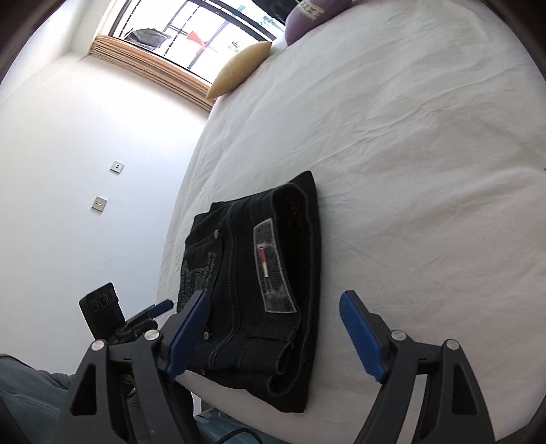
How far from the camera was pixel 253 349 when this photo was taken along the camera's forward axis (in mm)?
150

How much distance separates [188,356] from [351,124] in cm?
23.2

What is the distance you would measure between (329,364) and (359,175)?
148 millimetres

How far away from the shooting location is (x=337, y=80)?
234 millimetres

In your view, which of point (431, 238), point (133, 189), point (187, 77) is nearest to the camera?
point (431, 238)

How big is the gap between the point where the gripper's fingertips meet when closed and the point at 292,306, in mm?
29

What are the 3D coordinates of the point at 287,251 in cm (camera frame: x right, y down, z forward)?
(1.1, 1.4, 17.4)

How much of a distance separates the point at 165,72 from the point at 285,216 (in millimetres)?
2293

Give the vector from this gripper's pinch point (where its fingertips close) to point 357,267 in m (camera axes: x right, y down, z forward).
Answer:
(0.057, -0.014, 0.007)

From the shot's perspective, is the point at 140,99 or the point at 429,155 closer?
the point at 429,155

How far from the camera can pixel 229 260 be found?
0.710ft

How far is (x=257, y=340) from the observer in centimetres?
15.4

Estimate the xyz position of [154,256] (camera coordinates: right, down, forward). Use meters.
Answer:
(-0.715, 0.131, 1.120)

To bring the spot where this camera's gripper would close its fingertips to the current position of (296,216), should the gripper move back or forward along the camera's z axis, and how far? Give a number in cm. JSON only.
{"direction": "forward", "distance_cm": 4.9}

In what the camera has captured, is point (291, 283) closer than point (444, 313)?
No

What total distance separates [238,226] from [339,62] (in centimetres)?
31.6

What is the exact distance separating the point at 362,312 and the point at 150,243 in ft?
4.282

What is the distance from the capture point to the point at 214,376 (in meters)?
0.166

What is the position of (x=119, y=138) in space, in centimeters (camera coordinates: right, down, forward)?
(-113.9, -71.0, 111.8)

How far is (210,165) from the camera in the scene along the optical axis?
48.6cm

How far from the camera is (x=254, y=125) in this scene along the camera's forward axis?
15.24 inches

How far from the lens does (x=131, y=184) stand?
1.134 metres

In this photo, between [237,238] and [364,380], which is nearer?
[364,380]

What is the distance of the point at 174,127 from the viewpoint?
152.1 cm

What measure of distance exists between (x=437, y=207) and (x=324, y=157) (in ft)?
0.413

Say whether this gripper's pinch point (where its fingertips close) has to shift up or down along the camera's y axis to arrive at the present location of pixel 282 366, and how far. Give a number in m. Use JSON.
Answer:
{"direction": "down", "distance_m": 0.057}

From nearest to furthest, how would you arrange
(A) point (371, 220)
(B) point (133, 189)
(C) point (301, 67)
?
(A) point (371, 220) → (C) point (301, 67) → (B) point (133, 189)
